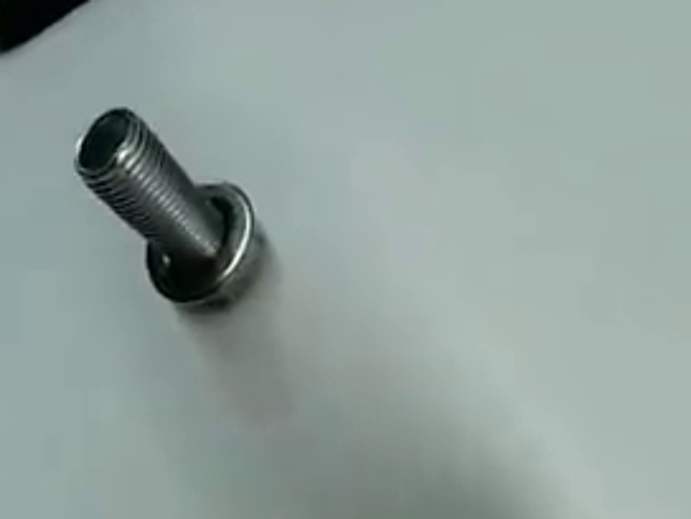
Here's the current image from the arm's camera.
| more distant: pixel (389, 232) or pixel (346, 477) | pixel (389, 232) |
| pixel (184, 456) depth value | 5.7 in |
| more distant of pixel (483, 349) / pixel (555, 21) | pixel (555, 21) |
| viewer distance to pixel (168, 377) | 6.1 in |
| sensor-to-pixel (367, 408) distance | 5.4 in |
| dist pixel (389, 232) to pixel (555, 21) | 4.3 in |
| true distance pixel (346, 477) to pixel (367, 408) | 0.7 in |
